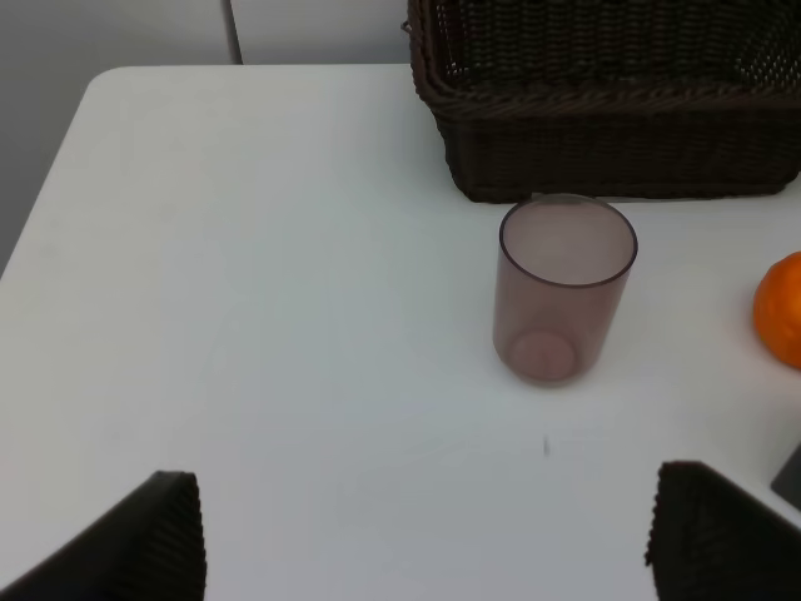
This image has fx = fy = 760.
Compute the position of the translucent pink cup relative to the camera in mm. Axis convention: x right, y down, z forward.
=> (86, -31, 407)
